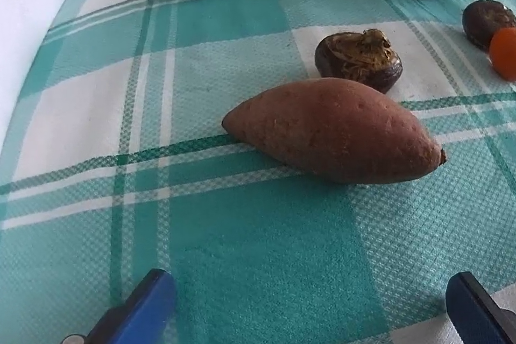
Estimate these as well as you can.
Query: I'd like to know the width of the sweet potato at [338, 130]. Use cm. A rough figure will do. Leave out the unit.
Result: 4
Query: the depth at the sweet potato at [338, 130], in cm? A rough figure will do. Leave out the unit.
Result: 11
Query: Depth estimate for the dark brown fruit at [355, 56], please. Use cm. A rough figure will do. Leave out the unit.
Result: 15
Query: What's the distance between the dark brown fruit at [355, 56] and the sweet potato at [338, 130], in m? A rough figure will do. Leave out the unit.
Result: 0.05
